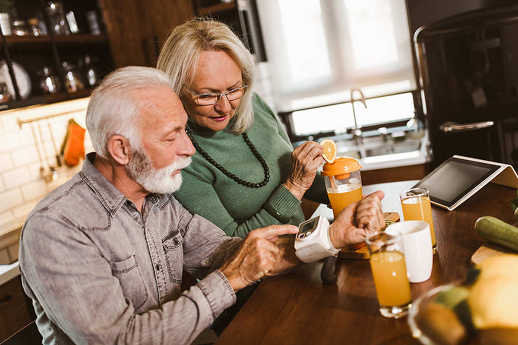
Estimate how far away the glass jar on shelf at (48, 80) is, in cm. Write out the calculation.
Edges: (48, 67), (48, 93)
Actual size ≈ 18.3 cm
Size in pixels = 93 - 67 = 26 px
Focal length ≈ 440 px
Depth = focal length * actual size / size in pixels = 440 * 18.3 / 26 = 309.7 cm
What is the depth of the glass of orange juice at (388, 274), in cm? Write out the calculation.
Edges: (381, 231), (398, 318)
Actual size ≈ 18.5 cm
Size in pixels = sqrt((398 - 381)^2 + (318 - 231)^2) = 89 px
Depth = focal length * actual size / size in pixels = 440 * 18.5 / 89 = 91.5 cm
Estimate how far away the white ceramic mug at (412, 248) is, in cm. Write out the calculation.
Edges: (401, 221), (429, 278)
Actual size ≈ 14.4 cm
Size in pixels = sqrt((429 - 401)^2 + (278 - 221)^2) = 64 px
Depth = focal length * actual size / size in pixels = 440 * 14.4 / 64 = 99.0 cm
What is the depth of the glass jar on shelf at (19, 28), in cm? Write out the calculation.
Edges: (18, 18), (18, 36)
Actual size ≈ 11.1 cm
Size in pixels = 36 - 18 = 18 px
Depth = focal length * actual size / size in pixels = 440 * 11.1 / 18 = 271.3 cm
